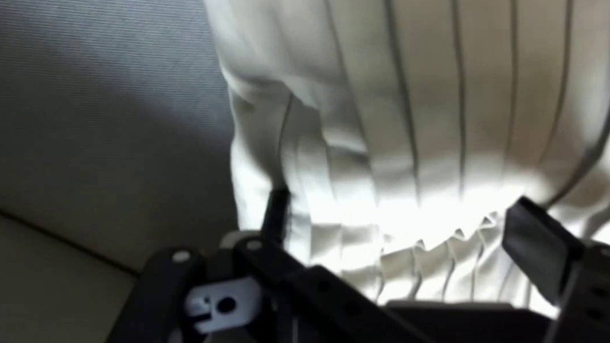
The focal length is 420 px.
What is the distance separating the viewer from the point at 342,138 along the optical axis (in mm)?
151

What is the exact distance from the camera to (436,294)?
0.588 ft

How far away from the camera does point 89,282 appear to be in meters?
0.249

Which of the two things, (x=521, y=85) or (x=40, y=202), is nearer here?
(x=521, y=85)

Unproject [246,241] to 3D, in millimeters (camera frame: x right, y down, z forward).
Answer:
(-16, 19, 116)

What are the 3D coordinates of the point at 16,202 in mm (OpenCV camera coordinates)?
(-160, 18, 238)

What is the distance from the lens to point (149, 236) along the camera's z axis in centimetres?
26.9

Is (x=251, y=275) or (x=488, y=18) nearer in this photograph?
(x=251, y=275)

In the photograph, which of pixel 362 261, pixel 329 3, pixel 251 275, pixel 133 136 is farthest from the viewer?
pixel 133 136

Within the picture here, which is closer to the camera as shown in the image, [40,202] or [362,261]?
[362,261]

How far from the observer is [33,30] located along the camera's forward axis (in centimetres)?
20.2

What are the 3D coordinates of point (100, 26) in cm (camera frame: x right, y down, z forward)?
(-9.9, -7.1, 20.6)

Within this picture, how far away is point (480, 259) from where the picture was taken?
175mm

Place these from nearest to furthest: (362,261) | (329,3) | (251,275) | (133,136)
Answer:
(251,275) → (329,3) → (362,261) → (133,136)

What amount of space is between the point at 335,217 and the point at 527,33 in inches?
3.62

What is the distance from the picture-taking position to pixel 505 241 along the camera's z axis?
0.530 ft

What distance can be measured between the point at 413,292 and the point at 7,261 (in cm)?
20.7

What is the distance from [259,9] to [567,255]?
0.123m

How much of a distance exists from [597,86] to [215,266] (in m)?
0.142

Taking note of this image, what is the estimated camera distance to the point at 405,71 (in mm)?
142

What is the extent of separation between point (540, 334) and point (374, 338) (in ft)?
0.127

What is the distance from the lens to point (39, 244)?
0.242 m

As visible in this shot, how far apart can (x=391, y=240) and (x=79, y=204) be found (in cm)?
18.4
